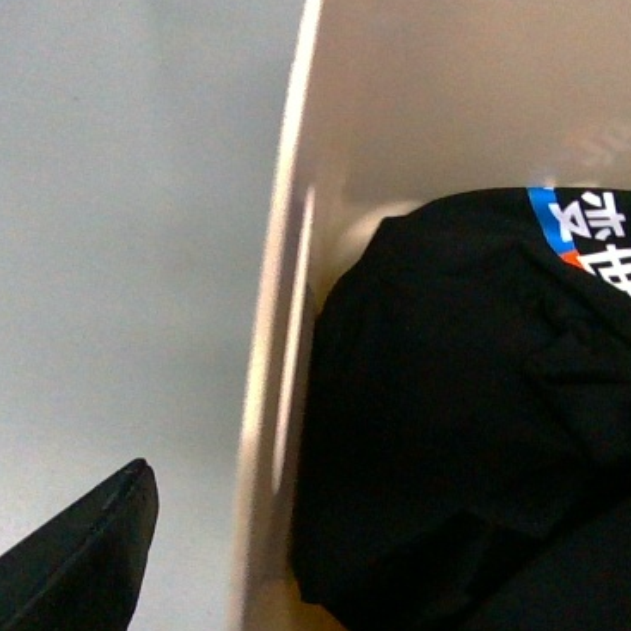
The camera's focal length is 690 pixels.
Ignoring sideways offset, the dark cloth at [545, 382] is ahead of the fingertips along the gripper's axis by 17.6cm.
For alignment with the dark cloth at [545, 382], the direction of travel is right.
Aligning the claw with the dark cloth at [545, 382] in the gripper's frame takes 6.9cm to the right and 9.1cm down.
